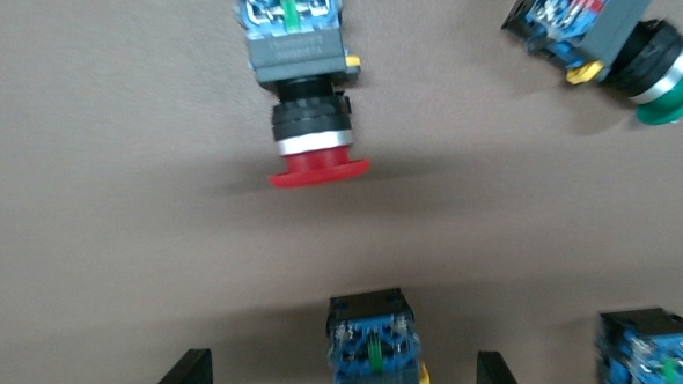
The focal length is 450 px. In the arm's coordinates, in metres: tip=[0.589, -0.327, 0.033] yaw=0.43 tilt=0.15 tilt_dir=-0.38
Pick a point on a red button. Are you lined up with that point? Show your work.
Red button: pixel (373, 354)
Spot straight below the gripper: (344, 345)
Offset right in the picture ~ 0.010 m
Offset up in the picture ~ -0.004 m
Picture right, in the arm's axes = (cos(yaw), sin(yaw)) = (cos(0.43), sin(0.43)) = (0.909, 0.417)
Picture up, in the arm's axes = (-sin(yaw), cos(yaw)) = (-0.417, 0.909)
Move = offset right * picture right + offset up * picture up = 0.010 * (0.909, 0.417) + (-0.004) * (-0.417, 0.909) = (0.011, 0.001) m
Goal = tip + move = (0.589, -0.327) + (0.011, 0.001) = (0.600, -0.326) m
Length of the move = sqrt(0.011**2 + 0.001**2) = 0.011 m
Lined up (within 0.02 m)? 0.011 < 0.02, so yes
